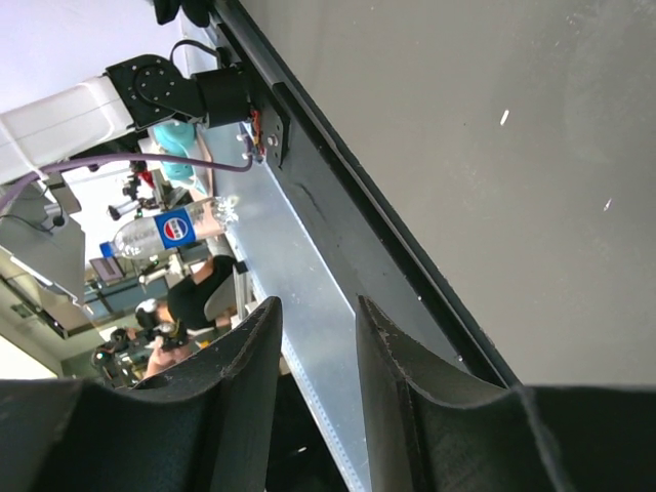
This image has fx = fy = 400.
> In terms of distance from the camera, by what margin does the spot at (x=339, y=315) exceed the spot at (x=442, y=126) (inches)? Just the number.
9.4
> Can you tell if the spot at (x=291, y=63) is more than 6 inches away from the camera?
yep
> Let me check the distance from the spot at (x=442, y=126) to the spot at (x=482, y=339). (Unit: inches) Just the number.
5.6
